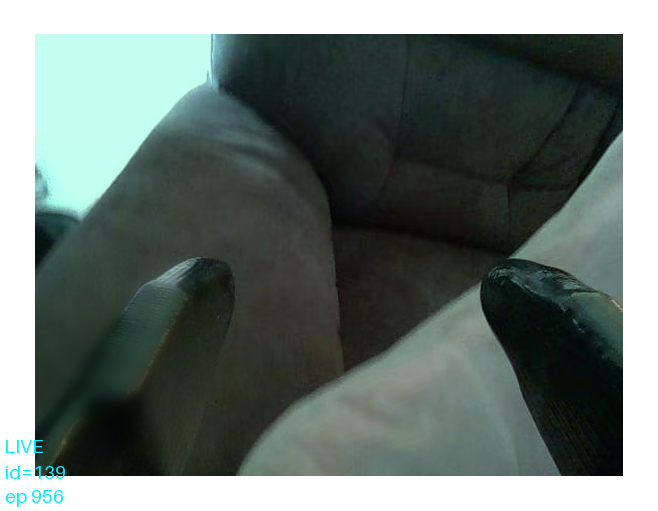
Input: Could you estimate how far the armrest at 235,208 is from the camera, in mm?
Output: 422 mm
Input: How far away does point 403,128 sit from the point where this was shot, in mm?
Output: 625 mm
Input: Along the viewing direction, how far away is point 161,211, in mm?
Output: 383 mm
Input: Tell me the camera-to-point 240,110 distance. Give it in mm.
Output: 588 mm
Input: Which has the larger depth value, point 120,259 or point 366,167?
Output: Point 366,167
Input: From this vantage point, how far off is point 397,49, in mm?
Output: 590 mm
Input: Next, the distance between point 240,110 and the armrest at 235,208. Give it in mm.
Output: 230 mm
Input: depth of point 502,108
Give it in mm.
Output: 649 mm
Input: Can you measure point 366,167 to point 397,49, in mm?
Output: 172 mm
